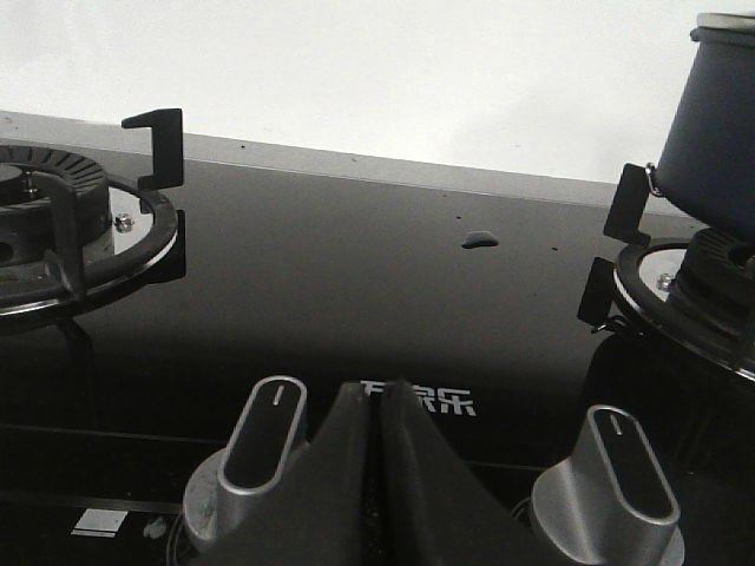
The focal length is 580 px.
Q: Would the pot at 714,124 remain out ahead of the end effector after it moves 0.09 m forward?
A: yes
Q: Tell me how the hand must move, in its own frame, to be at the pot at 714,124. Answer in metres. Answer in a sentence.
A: The gripper should go 0.161 m right, 0.035 m up and 0.182 m forward.
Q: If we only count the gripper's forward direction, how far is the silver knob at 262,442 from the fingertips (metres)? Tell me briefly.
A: Close to 0.026 m.
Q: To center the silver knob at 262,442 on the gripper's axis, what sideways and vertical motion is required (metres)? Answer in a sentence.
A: Adjust 0.029 m left and 0.024 m down.
